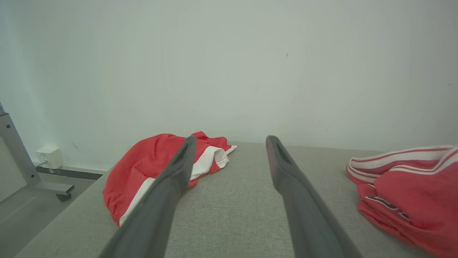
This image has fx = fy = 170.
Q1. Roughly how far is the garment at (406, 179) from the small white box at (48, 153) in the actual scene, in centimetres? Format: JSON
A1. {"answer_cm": 115.6}

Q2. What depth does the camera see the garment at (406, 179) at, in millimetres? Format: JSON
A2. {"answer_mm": 239}

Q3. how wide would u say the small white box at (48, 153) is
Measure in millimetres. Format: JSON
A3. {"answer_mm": 95}

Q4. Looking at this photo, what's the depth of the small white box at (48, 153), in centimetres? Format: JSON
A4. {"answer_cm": 72.5}

